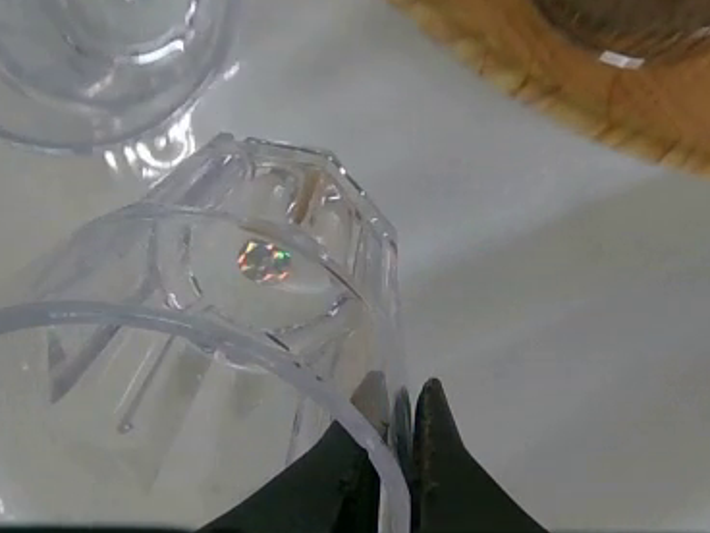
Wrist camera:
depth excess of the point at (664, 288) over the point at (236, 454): 4 inches.
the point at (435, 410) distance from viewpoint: 5 inches.
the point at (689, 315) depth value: 13 inches.
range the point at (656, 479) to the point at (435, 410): 11 inches.
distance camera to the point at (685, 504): 14 inches.
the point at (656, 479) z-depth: 14 inches.
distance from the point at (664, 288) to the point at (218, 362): 8 inches.
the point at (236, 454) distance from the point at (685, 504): 10 inches.
